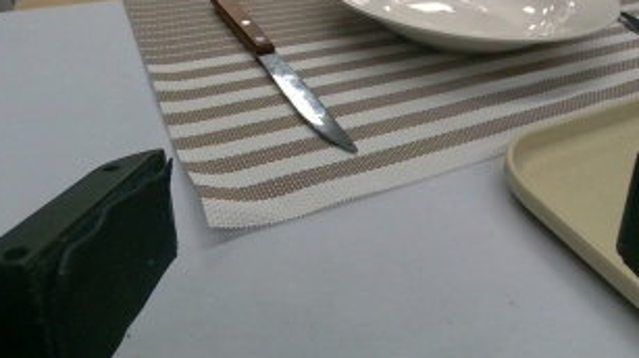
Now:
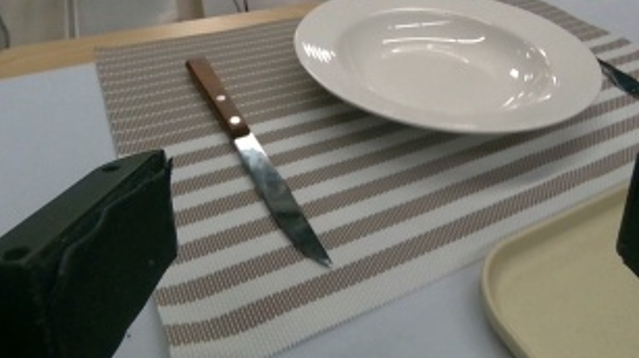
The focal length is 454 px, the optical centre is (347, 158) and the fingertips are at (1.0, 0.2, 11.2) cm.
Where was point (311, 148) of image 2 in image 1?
[334, 67]
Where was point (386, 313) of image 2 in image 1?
[411, 190]
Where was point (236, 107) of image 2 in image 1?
[260, 30]
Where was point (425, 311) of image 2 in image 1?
[451, 190]
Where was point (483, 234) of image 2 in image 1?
[506, 135]
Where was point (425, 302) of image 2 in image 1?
[450, 184]
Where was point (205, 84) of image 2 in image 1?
[229, 12]
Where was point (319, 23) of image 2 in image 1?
out of view
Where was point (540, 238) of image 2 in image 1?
[563, 134]
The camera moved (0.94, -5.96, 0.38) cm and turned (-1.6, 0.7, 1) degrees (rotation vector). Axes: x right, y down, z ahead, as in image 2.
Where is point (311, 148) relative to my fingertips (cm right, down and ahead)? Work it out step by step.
In image 1: (334, 67)
Lens distortion: small
Without the rotation = (334, 67) rotated by (1.6, -0.7, -1) degrees = (327, 54)
Parallax in y = 54 − 148 = -94 px
Pixels from centre = 54 − 158 = -104 px
Depth = (focal length × move down − pixels from centre × move ahead) ÷ parallax = (454 × (-5.96) − (-104) × 0.38) ÷ (-94) = (-2705.84 − (-39.52)) ÷ (-94) = -2666.32 ÷ (-94) = 28.4 cm
Right of the camera = (x − centre x) × depth ÷ focal length = (311 − 347) × 28.4 ÷ 454 = -2.3 cm
Down from the camera = (y − centre y) × depth ÷ focal length = (148 − 158) × 28.4 ÷ 454 = -0.6 cm
From the fingertips = (right, down, depth) − fingertips = (-2.3, -0.6, 28.4) − (1.0, 0.2, 11.2) = (-3.3, -0.8, 17.2) cm
Between the fingers? no
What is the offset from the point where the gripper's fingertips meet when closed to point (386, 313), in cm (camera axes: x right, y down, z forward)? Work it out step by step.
In image 1: (411, 190)
Lens distortion: small
Without the rotation = (411, 190) rotated by (1.6, -0.7, -1) degrees = (406, 176)
Parallax in y = 176 − 313 = -137 px
Pixels from centre = 176 − 158 = 18 px
Depth = (focal length × move down − pixels from centre × move ahead) ÷ parallax = (454 × (-5.96) − 18 × 0.38) ÷ (-137) = (-2705.84 − 6.84) ÷ (-137) = -2712.68 ÷ (-137) = 19.8 cm
Right of the camera = (x − centre x) × depth ÷ focal length = (386 − 347) × 19.8 ÷ 454 = 1.7 cm
Down from the camera = (y − centre y) × depth ÷ focal length = (313 − 158) × 19.8 ÷ 454 = 6.8 cm
From the fingertips = (right, down, depth) − fingertips = (1.7, 6.8, 19.8) − (1.0, 0.2, 11.2) = (0.7, 6.6, 8.6) cm
Between the fingers? no
